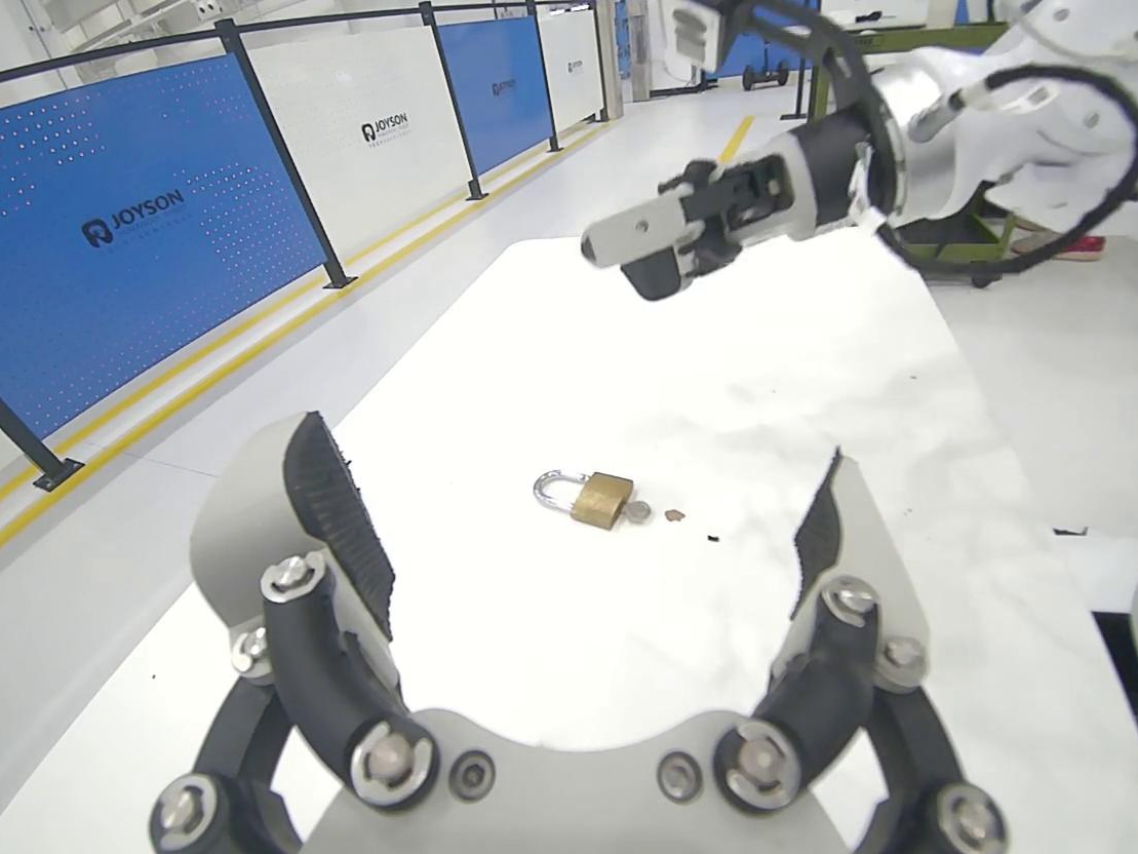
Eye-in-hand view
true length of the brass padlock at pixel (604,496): 3.8 inches
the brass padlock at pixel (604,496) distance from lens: 14.2 inches
